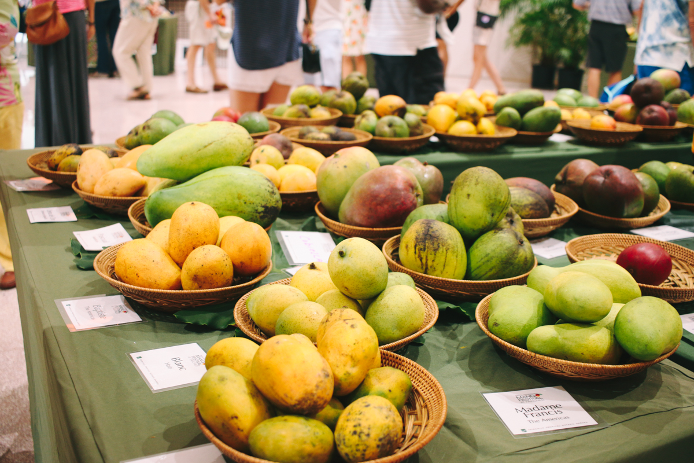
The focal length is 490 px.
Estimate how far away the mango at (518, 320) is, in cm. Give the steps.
Edges: (493, 334), (541, 293)
Actual size ≈ 11.2 cm
Size in the image = sqrt((541 - 493)^2 + (334 - 293)^2) = 63 px
Distance from the camera = focal length * actual size / size in the image = 490 * 11.2 / 63 = 87.1 cm
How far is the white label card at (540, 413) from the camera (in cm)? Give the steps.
Edges: (482, 394), (596, 424)
Actual size ≈ 18.8 cm
Size in the image = sqrt((596 - 482)^2 + (424 - 394)^2) = 118 px
Distance from the camera = focal length * actual size / size in the image = 490 * 18.8 / 118 = 78.1 cm
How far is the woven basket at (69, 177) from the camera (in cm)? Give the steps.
Edges: (30, 156), (121, 156)
Actual size ≈ 30.9 cm
Size in the image = 121 - 30 = 91 px
Distance from the camera = focal length * actual size / size in the image = 490 * 30.9 / 91 = 166.4 cm
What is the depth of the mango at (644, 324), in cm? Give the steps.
Edges: (613, 328), (682, 328)
Actual size ≈ 11.1 cm
Size in the image = 682 - 613 = 69 px
Distance from the camera = focal length * actual size / size in the image = 490 * 11.1 / 69 = 78.8 cm
